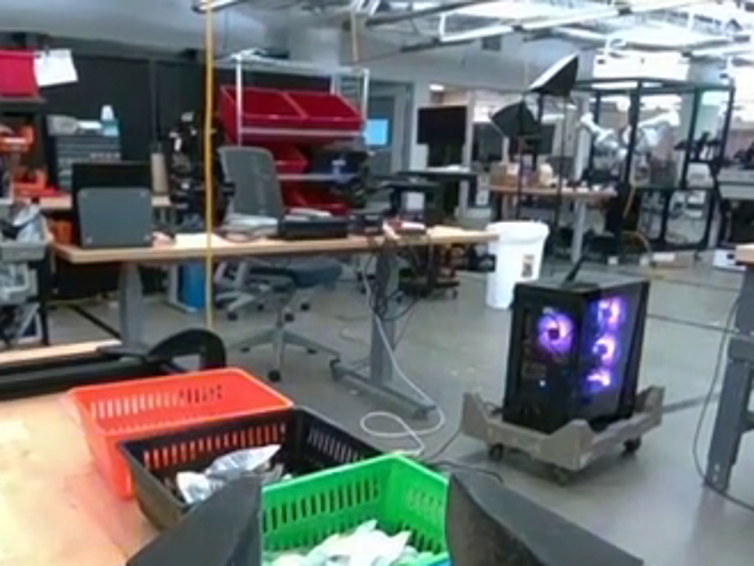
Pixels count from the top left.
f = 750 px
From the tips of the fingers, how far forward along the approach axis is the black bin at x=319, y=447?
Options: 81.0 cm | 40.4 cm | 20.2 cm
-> 40.4 cm
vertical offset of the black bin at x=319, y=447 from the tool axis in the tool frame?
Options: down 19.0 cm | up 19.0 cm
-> down 19.0 cm
